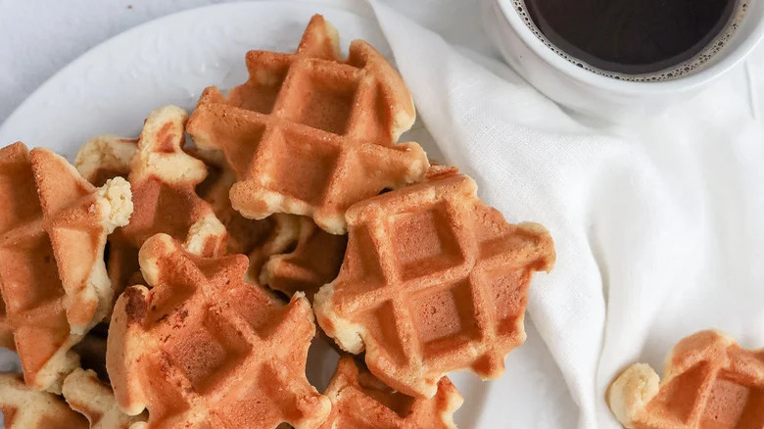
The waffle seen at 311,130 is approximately 8 cm in width.
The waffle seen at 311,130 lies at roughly 42 cm from the camera.
